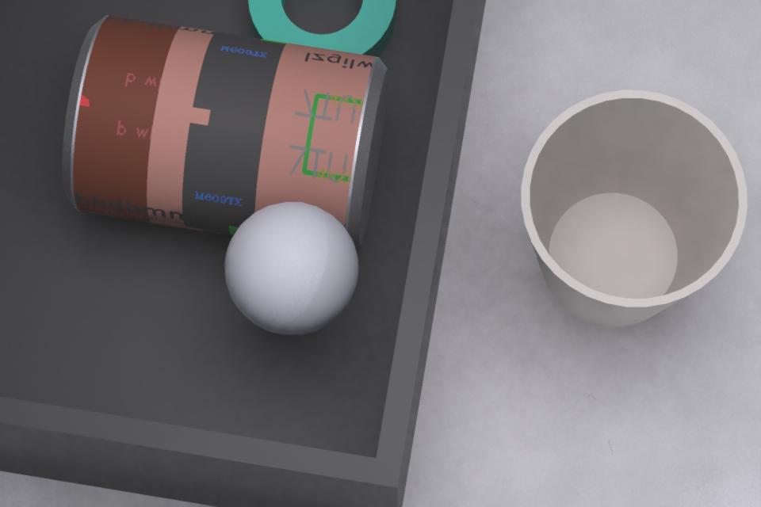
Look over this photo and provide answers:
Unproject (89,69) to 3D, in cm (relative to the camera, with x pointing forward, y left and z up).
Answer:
(81.8, 10.4, 6.6)

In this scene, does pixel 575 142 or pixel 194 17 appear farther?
pixel 194 17

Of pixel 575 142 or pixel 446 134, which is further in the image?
pixel 575 142

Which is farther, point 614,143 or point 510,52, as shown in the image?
point 510,52

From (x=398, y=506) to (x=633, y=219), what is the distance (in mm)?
162

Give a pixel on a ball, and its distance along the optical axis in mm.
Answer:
(292,268), 784 mm

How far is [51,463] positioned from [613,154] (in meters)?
0.235

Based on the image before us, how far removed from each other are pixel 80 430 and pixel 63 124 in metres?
0.186

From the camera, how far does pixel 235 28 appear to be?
2.952ft

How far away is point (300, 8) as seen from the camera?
0.902 meters

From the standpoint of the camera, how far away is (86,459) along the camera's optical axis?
2.592ft

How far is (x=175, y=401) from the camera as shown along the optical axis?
86.2 centimetres

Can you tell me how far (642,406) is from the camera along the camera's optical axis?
0.863m

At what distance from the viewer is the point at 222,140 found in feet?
2.668

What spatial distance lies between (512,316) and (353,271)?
0.097 metres

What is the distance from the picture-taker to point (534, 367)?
34.16 inches

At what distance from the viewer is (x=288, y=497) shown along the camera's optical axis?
0.798m

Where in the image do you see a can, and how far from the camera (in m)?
(219, 127), 0.813 m

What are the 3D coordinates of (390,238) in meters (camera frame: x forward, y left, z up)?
(0.878, -0.004, 0.006)
